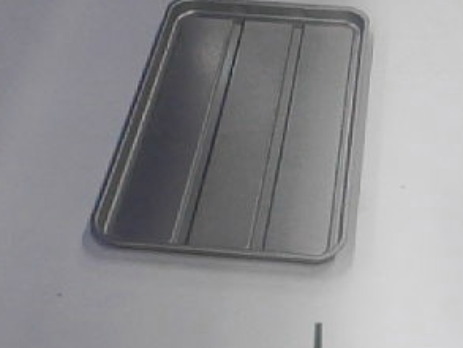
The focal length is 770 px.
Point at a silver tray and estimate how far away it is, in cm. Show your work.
Location: (237, 151)
Edges: (127, 119), (358, 137)
Span in the image = sqrt((358 - 127)**2 + (137 - 119)**2) = 232 px
Actual span ~ 14.8 cm
Depth = focal length * actual span / span in the image = 770 * 14.8 / 232 = 49.1 cm
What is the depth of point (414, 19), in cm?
57.2
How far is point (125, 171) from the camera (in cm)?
47.4
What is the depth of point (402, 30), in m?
0.56
